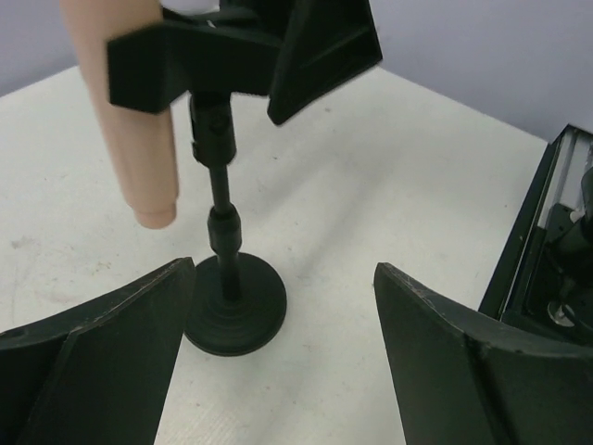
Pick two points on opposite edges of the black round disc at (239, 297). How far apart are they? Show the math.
Actual size ≈ 10.8 cm
Endpoints: (229, 355), (247, 254)
Size in the image = √((247 - 229)² + (355 - 254)²) = 103 px
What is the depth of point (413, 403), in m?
0.100
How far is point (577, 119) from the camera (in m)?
0.597
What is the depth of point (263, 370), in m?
0.335
